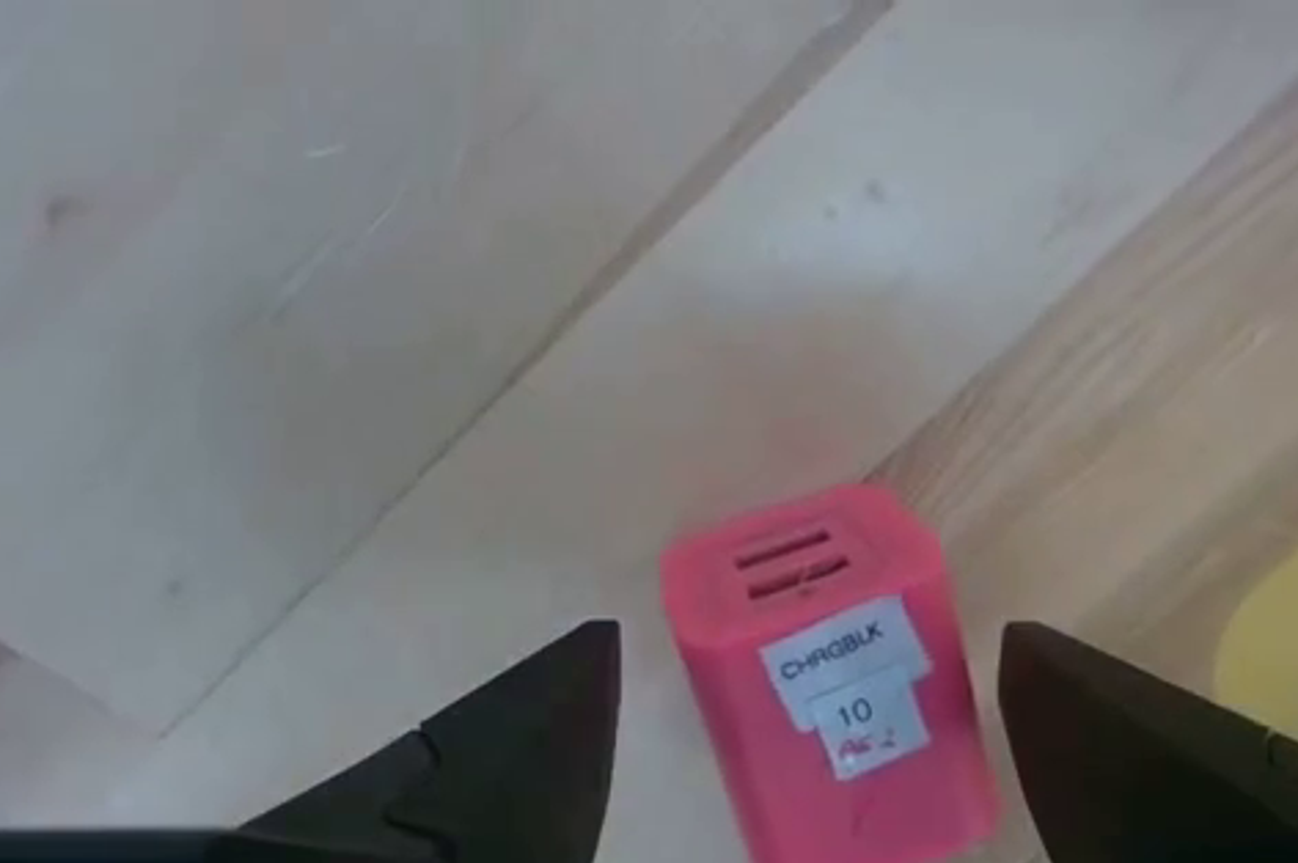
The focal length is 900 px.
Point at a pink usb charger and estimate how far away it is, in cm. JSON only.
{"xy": [809, 589], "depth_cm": 10.2}
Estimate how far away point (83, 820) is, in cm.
12.7
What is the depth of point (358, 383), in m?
0.11
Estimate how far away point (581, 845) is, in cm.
8.9
